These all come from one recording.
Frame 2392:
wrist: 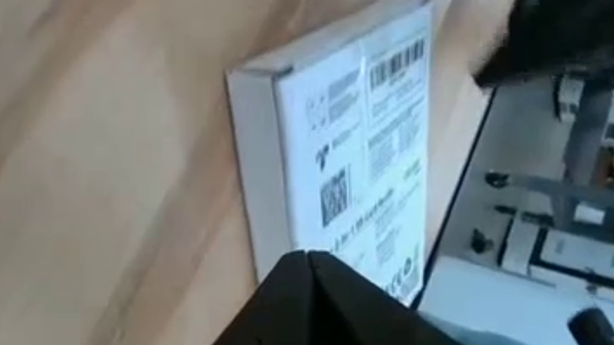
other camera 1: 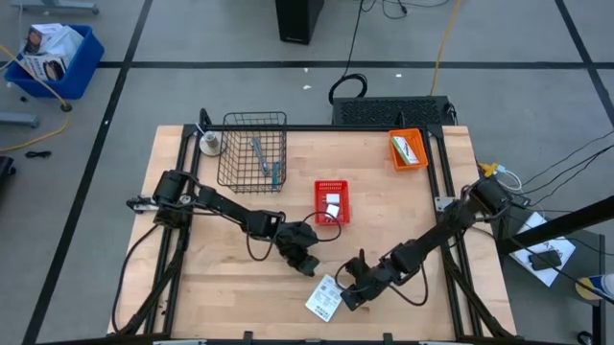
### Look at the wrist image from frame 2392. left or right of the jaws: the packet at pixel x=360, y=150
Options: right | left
right

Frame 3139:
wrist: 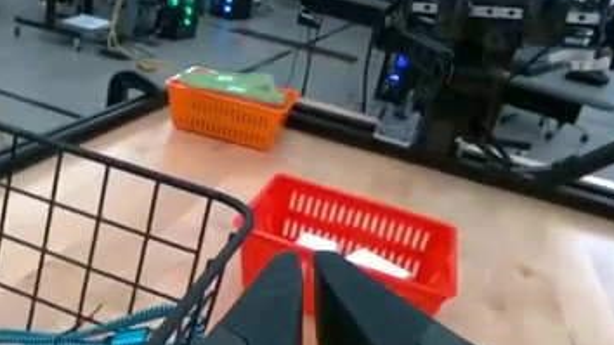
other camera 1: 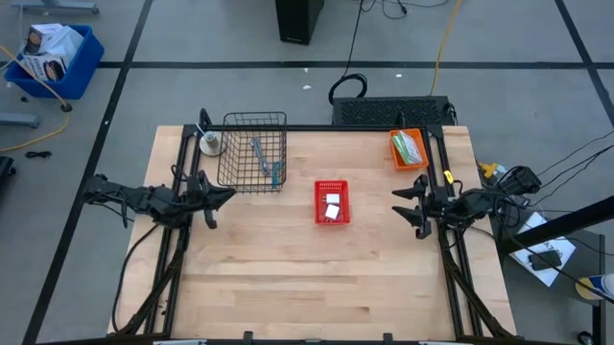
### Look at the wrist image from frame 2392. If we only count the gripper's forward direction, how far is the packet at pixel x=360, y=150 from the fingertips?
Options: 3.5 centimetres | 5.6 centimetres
5.6 centimetres

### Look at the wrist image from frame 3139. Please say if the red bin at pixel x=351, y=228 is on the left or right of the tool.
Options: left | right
right

